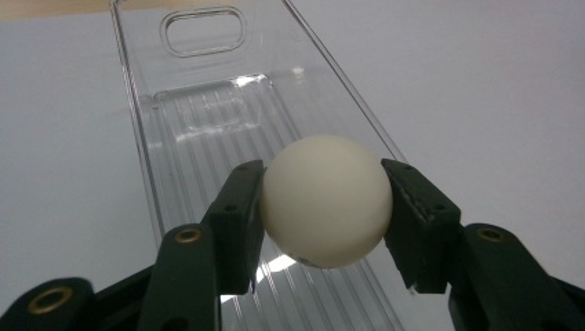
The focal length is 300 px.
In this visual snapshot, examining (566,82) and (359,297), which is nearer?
(359,297)

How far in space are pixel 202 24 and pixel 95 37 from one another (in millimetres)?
89

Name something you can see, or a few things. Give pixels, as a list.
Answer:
- white ball [324,200]

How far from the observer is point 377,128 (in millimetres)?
236

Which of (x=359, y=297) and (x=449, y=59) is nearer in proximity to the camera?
(x=359, y=297)

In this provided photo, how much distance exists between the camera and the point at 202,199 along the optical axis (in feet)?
0.604

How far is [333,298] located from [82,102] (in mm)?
215

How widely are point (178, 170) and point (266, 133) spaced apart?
0.066m

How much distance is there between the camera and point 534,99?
282 mm

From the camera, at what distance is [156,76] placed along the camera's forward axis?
0.764 feet

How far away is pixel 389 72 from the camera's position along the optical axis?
0.277m

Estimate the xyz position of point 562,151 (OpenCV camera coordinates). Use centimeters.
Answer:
(22.6, -1.2, 24.9)

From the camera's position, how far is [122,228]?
0.169 m

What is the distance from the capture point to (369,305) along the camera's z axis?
16.3 cm

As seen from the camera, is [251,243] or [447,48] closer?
[251,243]

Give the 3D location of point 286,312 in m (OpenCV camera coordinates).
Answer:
(-0.003, 0.077, 0.156)

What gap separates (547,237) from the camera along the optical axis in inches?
7.92

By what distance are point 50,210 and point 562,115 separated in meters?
0.408
